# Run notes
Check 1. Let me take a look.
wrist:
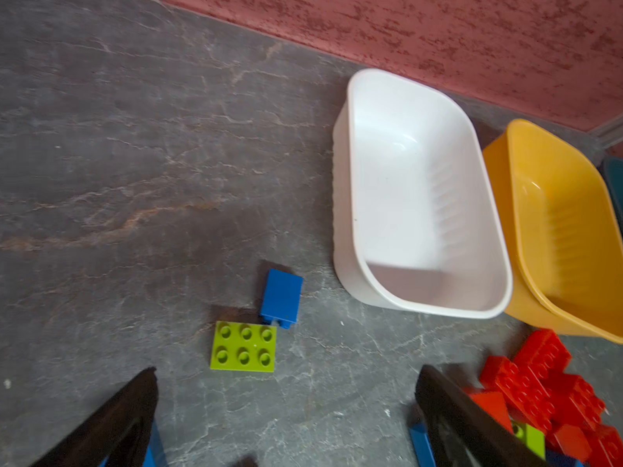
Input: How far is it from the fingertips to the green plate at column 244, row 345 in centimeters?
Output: 11.7 cm
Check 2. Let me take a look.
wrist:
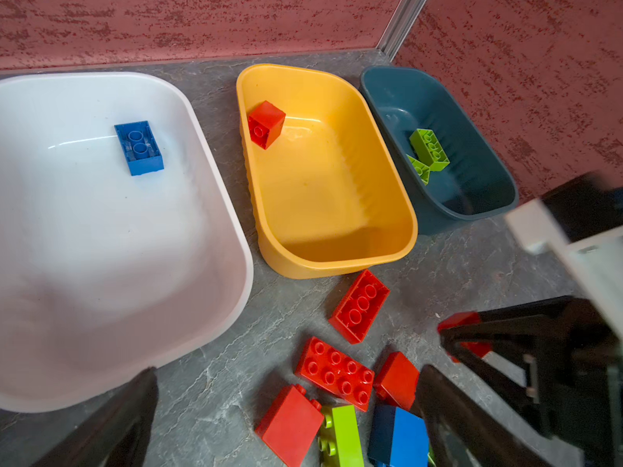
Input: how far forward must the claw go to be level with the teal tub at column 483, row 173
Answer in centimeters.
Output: 30.6 cm
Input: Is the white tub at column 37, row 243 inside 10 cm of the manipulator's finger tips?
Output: No
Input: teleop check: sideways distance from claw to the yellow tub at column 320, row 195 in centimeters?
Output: 4.5 cm right
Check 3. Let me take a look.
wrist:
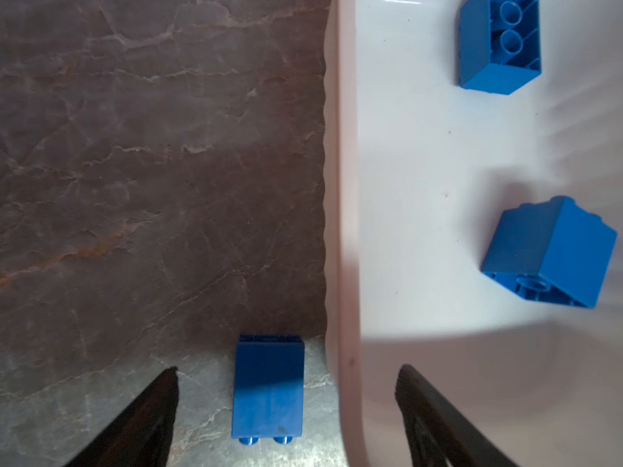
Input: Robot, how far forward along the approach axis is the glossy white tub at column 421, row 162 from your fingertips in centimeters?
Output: 8.7 cm
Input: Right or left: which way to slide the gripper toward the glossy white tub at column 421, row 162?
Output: Right
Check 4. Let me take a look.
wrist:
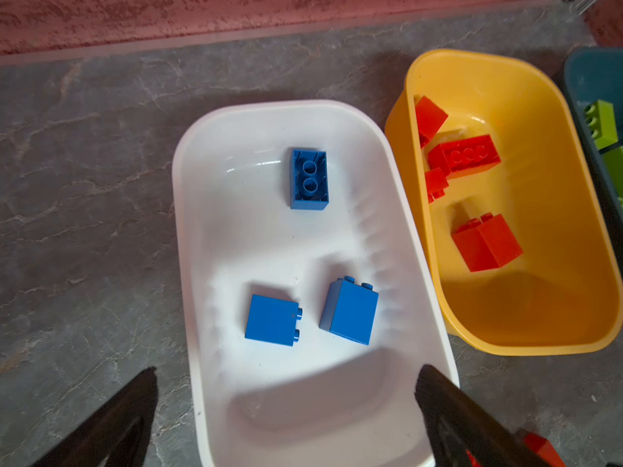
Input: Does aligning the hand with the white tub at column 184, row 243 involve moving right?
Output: No
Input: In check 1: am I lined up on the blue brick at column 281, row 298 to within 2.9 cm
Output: No
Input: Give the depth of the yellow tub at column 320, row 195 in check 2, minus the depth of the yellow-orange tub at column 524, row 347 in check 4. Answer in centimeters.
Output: 14.8 cm
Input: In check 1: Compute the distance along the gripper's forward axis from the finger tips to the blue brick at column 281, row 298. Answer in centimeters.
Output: 11.7 cm
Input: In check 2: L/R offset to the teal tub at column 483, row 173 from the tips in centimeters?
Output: 28.4 cm right
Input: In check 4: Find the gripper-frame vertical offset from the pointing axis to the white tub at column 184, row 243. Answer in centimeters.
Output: 0.7 cm up
